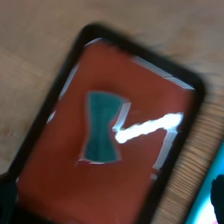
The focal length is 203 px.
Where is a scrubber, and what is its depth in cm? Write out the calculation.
Location: (100, 126)
Endpoints: (106, 162), (108, 93)
Apparent span = √((108 − 106)² + (162 − 93)²) = 69 px
Actual span ≈ 8.9 cm
Depth = focal length × actual span / apparent span = 203 × 8.9 / 69 = 26.2 cm
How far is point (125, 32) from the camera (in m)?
0.303
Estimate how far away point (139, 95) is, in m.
0.295
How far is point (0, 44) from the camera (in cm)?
28.4
